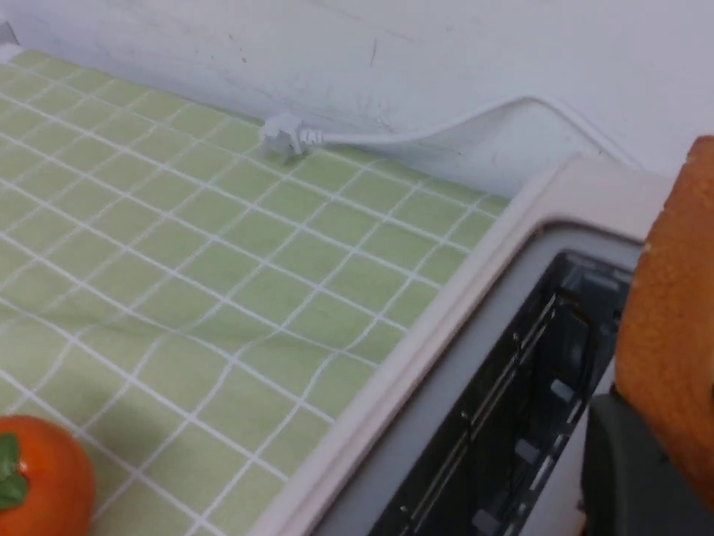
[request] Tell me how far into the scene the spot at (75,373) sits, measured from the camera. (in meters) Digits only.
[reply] 0.432
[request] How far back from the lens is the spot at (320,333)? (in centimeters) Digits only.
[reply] 43.2
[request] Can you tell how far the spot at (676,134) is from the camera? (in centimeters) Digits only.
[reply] 40.2
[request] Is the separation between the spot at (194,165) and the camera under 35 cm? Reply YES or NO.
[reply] NO
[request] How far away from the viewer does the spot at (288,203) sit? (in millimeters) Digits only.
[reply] 533
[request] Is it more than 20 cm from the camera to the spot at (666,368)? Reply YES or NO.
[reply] NO
